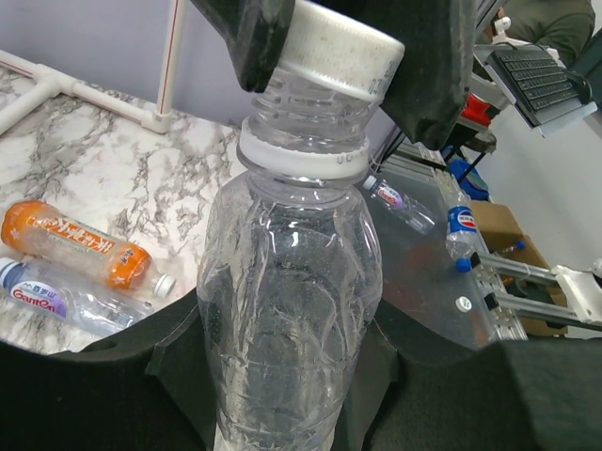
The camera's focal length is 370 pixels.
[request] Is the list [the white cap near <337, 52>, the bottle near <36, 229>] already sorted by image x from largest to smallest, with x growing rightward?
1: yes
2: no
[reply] 1
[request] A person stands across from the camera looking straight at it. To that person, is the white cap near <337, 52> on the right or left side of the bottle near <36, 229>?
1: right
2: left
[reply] 2
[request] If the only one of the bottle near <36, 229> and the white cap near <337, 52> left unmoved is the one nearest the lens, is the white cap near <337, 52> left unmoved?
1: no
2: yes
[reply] 2
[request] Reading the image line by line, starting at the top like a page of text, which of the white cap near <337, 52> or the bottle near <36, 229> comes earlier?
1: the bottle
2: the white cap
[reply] 2
